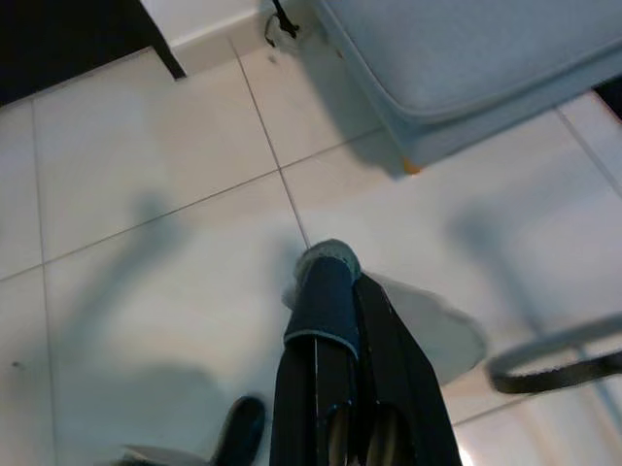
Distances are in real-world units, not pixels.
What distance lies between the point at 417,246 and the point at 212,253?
1.406ft

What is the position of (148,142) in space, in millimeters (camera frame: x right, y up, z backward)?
(-389, 206, -942)

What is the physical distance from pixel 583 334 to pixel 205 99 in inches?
36.70

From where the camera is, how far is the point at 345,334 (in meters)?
0.070

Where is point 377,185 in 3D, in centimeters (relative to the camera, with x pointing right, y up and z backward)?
(14.2, 8.8, -82.3)

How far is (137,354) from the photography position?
79.7 cm

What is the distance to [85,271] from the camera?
85.9 cm

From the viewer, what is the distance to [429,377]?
7.0 centimetres

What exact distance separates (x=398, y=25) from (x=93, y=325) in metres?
0.815

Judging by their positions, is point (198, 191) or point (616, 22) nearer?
point (616, 22)

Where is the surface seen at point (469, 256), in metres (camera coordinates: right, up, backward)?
(0.303, -0.055, -0.740)

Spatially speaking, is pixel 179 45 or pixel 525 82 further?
pixel 179 45

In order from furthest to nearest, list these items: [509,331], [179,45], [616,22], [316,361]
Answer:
[179,45] → [509,331] → [616,22] → [316,361]

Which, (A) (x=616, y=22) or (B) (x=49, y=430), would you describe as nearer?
(A) (x=616, y=22)

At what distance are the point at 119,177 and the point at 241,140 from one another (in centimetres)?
30.0

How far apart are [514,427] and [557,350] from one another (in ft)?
0.480

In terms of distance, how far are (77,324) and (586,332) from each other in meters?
0.980

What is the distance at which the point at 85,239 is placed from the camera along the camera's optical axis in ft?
2.900

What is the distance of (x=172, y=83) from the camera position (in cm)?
98.9

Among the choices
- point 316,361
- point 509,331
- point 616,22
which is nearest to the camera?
point 316,361

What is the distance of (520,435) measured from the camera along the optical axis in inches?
24.51

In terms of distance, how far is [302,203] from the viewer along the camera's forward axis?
33.29 inches

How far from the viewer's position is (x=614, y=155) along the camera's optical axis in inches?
30.27
